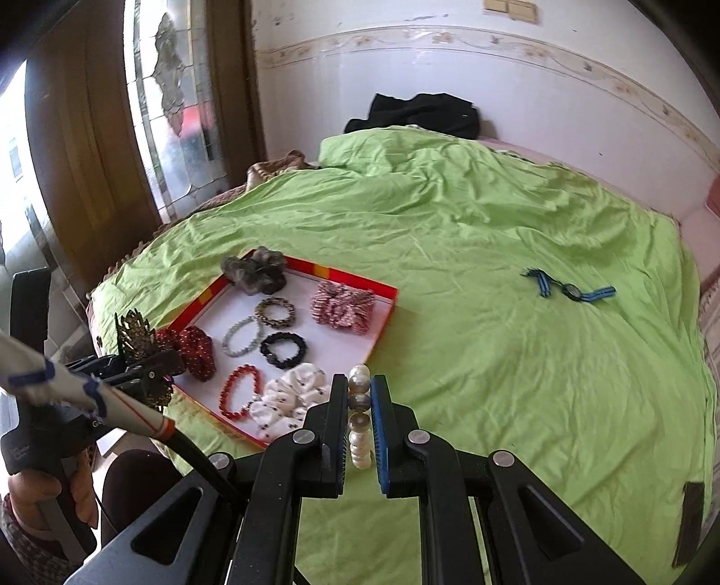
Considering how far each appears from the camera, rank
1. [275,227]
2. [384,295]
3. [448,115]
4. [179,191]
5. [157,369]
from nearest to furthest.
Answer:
[157,369], [384,295], [275,227], [448,115], [179,191]

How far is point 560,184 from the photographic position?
1.467 feet

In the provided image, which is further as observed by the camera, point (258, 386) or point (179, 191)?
point (179, 191)

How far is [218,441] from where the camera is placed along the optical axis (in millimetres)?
243

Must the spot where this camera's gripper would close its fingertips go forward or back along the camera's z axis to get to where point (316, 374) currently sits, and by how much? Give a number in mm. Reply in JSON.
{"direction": "forward", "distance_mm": 142}

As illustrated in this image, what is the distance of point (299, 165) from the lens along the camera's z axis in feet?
2.652

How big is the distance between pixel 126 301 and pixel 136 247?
2.061 ft

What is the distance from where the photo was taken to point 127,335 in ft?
0.583

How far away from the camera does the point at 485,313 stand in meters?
0.391

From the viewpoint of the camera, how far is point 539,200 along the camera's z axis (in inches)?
18.62

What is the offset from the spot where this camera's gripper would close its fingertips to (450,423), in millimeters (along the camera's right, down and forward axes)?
(103, 87, 147)

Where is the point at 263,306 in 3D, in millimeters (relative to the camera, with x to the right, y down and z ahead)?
(-134, -8, 391)

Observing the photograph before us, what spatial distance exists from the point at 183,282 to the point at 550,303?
2.117 ft

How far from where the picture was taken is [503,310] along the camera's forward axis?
0.392 metres

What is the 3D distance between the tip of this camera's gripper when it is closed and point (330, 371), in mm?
197

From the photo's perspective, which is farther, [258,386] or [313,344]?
[313,344]

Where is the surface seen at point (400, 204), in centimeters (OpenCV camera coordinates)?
(10.4, -25.0, 61.0)

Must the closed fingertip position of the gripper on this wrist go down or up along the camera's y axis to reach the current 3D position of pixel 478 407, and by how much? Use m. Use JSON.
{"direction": "down", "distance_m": 0.076}

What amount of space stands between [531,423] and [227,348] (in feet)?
1.295

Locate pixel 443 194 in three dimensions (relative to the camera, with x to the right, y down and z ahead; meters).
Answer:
(0.203, -0.274, 0.585)

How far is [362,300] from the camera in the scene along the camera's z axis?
1.233ft

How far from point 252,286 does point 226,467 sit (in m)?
0.342

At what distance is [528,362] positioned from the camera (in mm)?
326

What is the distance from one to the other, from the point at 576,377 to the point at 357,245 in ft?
1.448

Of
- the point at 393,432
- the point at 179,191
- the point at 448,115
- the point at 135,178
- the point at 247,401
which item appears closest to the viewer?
the point at 393,432

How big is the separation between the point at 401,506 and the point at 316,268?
0.350 metres

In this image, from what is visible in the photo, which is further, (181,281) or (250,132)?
(250,132)
